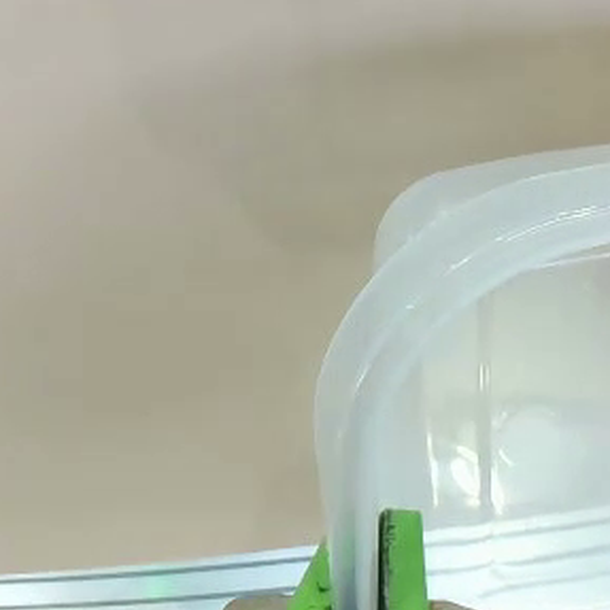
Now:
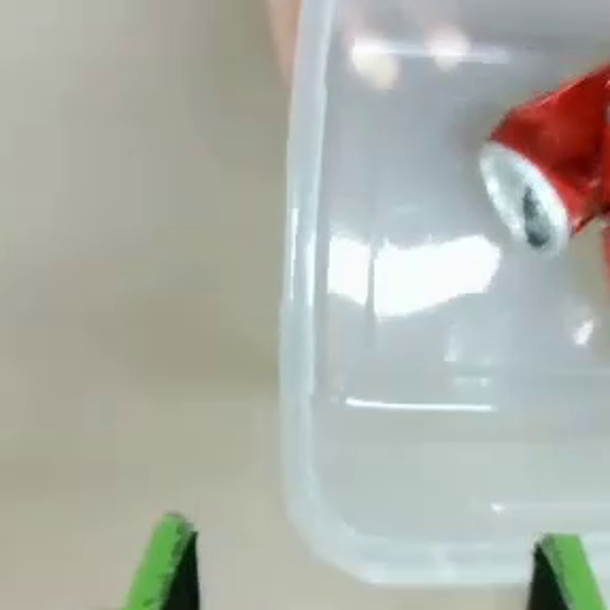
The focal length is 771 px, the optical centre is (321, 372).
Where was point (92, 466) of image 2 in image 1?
[120, 75]
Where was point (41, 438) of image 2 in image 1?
[51, 53]
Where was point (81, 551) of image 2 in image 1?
[123, 196]
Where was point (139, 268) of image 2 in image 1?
out of view
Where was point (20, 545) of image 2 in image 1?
[44, 203]
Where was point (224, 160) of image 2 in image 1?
out of view
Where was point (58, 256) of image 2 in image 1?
out of view
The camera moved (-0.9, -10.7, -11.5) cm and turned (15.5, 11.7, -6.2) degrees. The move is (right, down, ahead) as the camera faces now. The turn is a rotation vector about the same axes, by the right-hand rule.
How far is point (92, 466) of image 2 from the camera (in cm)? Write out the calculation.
In image 1: (120, 75)
Lens distortion: too large to triangulate
Depth ≈ 41.6 cm
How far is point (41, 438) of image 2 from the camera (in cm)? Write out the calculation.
In image 1: (51, 53)
Lens distortion: too large to triangulate
Depth ≈ 40.8 cm
